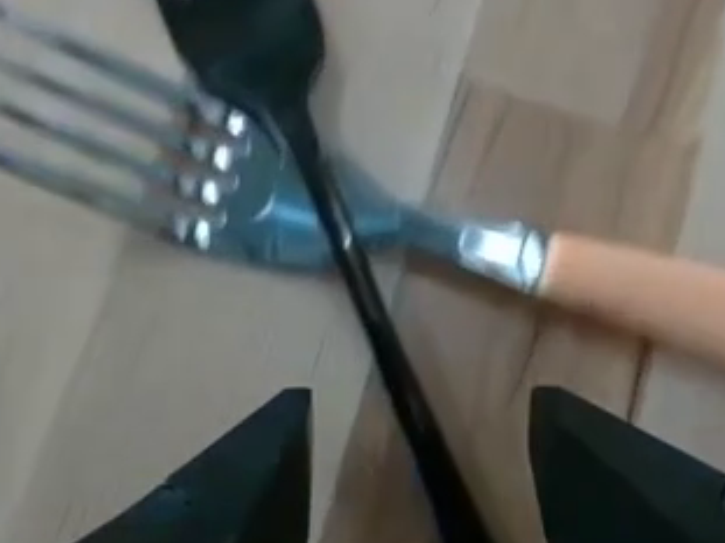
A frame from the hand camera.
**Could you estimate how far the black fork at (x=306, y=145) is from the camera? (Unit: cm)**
12.7 cm.

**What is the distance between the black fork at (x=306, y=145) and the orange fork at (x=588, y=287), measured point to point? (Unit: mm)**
52 mm.

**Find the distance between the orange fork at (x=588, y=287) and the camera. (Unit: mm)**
120 mm.

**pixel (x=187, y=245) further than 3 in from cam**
Yes.

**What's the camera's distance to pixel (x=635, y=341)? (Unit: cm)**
12.6 cm.

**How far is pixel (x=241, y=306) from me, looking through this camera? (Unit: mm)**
122 mm.

